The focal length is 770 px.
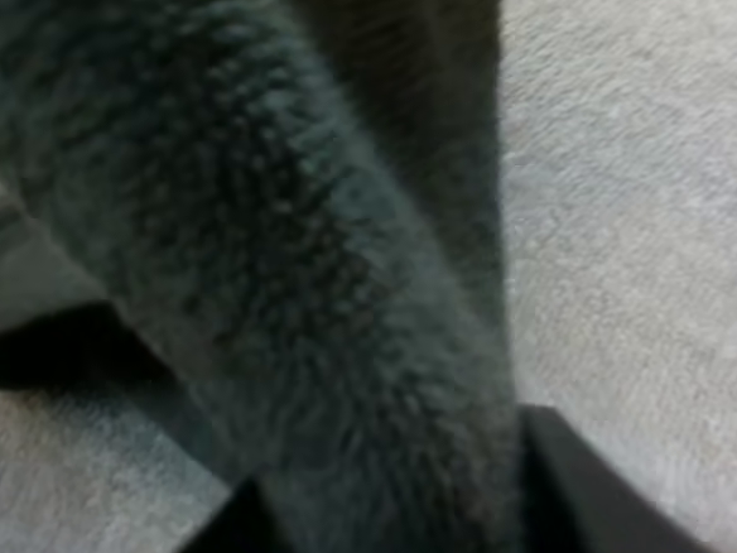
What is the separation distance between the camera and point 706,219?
0.193 m

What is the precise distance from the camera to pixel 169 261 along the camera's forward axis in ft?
0.303

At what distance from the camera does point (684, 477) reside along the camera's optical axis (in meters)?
0.161

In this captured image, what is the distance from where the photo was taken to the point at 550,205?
0.198 meters

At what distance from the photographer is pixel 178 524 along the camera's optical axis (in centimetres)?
17.7

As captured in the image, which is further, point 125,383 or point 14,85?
point 125,383

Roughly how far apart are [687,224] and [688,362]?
0.039 m

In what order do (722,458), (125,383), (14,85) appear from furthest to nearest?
1. (125,383)
2. (722,458)
3. (14,85)

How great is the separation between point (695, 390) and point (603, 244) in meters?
0.042

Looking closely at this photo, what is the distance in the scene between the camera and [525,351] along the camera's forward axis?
17.6 cm

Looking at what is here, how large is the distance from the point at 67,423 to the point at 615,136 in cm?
16.3

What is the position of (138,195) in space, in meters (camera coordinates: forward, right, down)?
(0.088, -0.026, -0.009)

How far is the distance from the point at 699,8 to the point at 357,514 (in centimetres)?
20.4

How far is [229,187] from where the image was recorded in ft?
0.294

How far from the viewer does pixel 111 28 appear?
0.273ft

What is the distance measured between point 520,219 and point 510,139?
27 mm

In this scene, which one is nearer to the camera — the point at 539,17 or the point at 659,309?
the point at 659,309

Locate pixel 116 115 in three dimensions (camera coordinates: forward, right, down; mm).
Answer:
(85, -27, -18)

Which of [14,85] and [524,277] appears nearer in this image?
[14,85]

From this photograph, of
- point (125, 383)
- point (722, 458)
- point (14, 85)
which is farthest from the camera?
point (125, 383)

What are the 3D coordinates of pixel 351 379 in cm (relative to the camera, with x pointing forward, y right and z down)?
(9.6, -0.2, 1.3)

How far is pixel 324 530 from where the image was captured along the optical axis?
0.318ft
